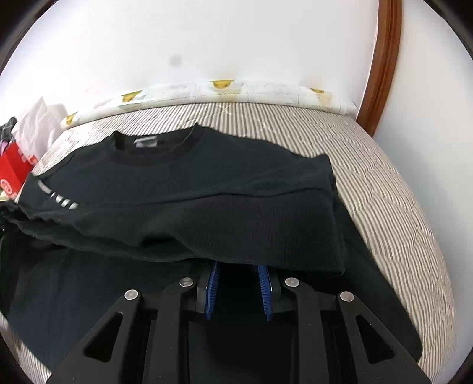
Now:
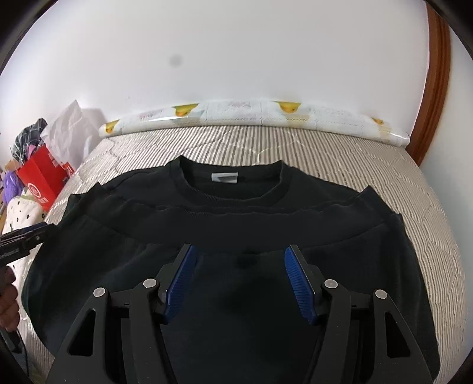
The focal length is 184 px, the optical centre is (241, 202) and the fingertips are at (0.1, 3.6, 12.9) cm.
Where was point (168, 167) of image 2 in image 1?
[104, 141]
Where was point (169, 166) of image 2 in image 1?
[107, 140]
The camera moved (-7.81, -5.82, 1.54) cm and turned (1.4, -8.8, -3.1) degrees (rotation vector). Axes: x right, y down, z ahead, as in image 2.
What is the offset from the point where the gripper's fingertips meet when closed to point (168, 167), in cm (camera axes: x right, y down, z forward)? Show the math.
Match in image 1: (104, 141)
Lens distortion: too large to triangulate
Depth by eye ≈ 26.3 cm
Right of the camera ≈ -11.3 cm
Down from the camera ≈ -5.5 cm
Offset = (right, down, depth) − fingertips = (-11.3, -5.5, 26.3) − (0.1, 3.6, 12.9) = (-11.4, -9.1, 13.4) cm
Between the fingers? no
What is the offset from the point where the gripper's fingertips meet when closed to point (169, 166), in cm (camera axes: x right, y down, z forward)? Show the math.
Match in image 1: (107, 140)
Lens distortion: too large to triangulate
Depth by eye ≈ 26.4 cm
Right of the camera ≈ -11.0 cm
Down from the camera ≈ -5.6 cm
Offset = (right, down, depth) − fingertips = (-11.0, -5.6, 26.4) − (0.1, 3.6, 12.9) = (-11.1, -9.2, 13.5) cm
Between the fingers? no
